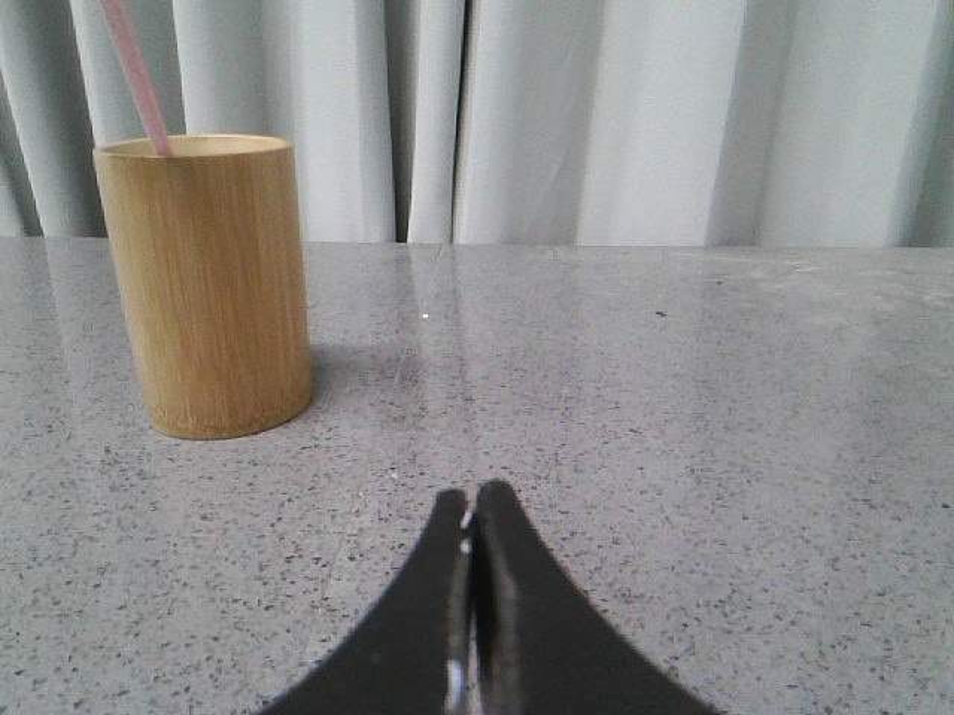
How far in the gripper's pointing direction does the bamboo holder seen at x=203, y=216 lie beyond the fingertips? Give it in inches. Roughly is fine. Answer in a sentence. The fingertips would draw level with the bamboo holder seen at x=203, y=216 after a forward move of 8 inches.
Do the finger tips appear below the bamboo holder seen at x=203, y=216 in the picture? Yes.
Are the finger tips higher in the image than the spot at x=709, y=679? Yes.
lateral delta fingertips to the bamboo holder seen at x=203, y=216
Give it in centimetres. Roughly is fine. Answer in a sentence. Compared with the fingertips, the bamboo holder seen at x=203, y=216 sits off to the side by 11 centimetres to the left.
